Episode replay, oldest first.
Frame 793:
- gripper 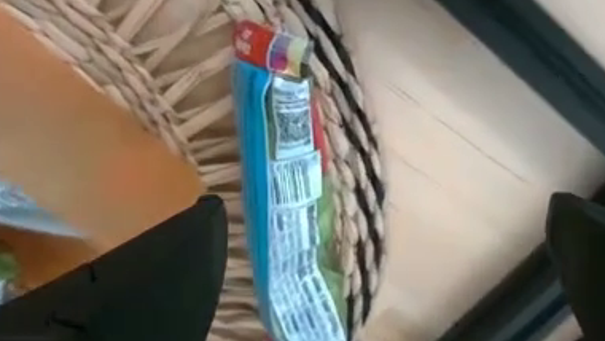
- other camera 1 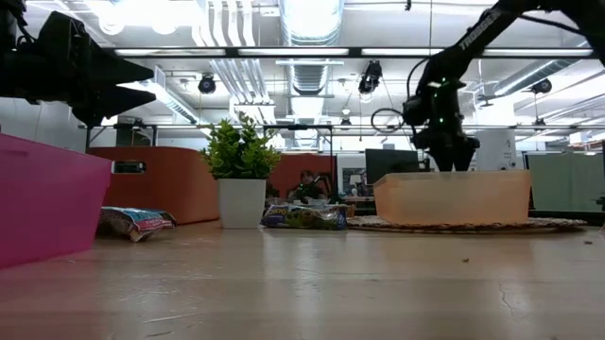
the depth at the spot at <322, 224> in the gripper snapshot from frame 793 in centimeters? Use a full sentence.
The range from the camera to the spot at <322, 224> in the gripper snapshot from frame 793 is 18.1 centimeters.

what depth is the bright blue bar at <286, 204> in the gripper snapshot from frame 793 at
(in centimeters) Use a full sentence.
Measured from the camera, the bright blue bar at <286, 204> in the gripper snapshot from frame 793 is 16.8 centimeters away.

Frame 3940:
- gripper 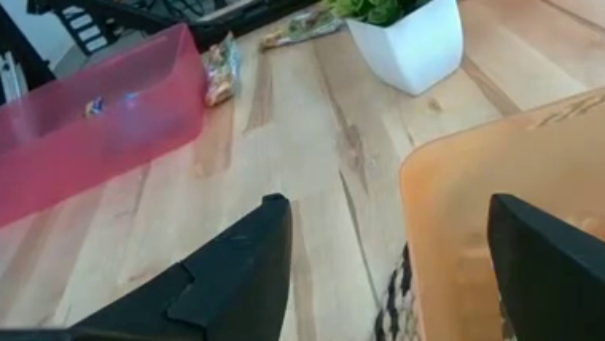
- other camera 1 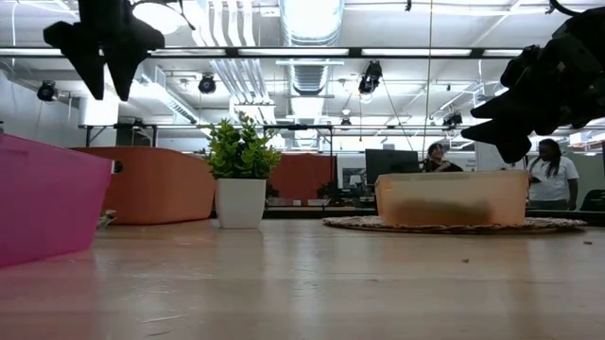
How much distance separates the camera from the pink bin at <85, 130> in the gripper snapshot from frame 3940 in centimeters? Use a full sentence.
The image puts the pink bin at <85, 130> in the gripper snapshot from frame 3940 at a depth of 49.1 centimeters.

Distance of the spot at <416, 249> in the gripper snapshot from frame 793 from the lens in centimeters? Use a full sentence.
The spot at <416, 249> in the gripper snapshot from frame 793 sits 21.0 centimeters from the camera.

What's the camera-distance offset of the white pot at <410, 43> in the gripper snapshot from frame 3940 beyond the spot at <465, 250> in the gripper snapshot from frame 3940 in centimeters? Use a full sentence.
The range offset of the white pot at <410, 43> in the gripper snapshot from frame 3940 beyond the spot at <465, 250> in the gripper snapshot from frame 3940 is 11.2 centimeters.

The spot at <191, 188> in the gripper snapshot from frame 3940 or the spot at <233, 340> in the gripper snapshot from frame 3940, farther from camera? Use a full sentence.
Looking at the spot at <191, 188> in the gripper snapshot from frame 3940 and the spot at <233, 340> in the gripper snapshot from frame 3940, the one further back is the spot at <191, 188> in the gripper snapshot from frame 3940.

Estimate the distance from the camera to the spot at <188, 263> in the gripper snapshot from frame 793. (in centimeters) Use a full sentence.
Looking through the camera, the spot at <188, 263> in the gripper snapshot from frame 793 is about 8.9 centimeters away.

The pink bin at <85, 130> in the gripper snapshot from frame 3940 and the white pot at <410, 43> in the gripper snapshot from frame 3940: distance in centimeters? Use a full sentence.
The estimated distance from the white pot at <410, 43> in the gripper snapshot from frame 3940 to the pink bin at <85, 130> in the gripper snapshot from frame 3940 is 30.7 centimeters.

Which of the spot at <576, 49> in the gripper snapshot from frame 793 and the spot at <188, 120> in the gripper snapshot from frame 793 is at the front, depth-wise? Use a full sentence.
In the depth comparison of the spot at <576, 49> in the gripper snapshot from frame 793 and the spot at <188, 120> in the gripper snapshot from frame 793, the closer one is the spot at <576, 49> in the gripper snapshot from frame 793.

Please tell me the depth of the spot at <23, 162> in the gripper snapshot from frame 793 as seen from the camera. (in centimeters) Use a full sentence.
Seen from the camera, the spot at <23, 162> in the gripper snapshot from frame 793 lies at a depth of 16.3 centimeters.

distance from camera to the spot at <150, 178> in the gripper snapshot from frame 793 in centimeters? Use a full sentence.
The camera depth at the spot at <150, 178> in the gripper snapshot from frame 793 is 17.8 centimeters.

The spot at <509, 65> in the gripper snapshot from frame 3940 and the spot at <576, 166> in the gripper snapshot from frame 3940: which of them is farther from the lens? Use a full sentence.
Checking the spot at <509, 65> in the gripper snapshot from frame 3940 against the spot at <576, 166> in the gripper snapshot from frame 3940, the farther from the camera turns out to be the spot at <509, 65> in the gripper snapshot from frame 3940.

